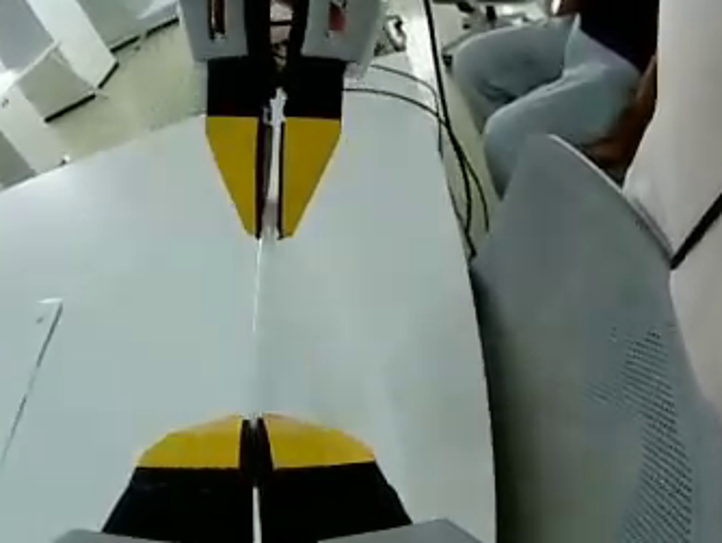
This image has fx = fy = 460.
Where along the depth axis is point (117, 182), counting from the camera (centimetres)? 77.1 cm
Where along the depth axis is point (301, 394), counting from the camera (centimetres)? 42.0 cm
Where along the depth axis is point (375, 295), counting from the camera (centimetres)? 47.0 cm
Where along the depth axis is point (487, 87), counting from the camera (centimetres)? 101.2 cm
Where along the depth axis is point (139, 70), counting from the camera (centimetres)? 350.3 cm
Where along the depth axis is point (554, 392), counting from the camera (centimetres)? 31.1 cm
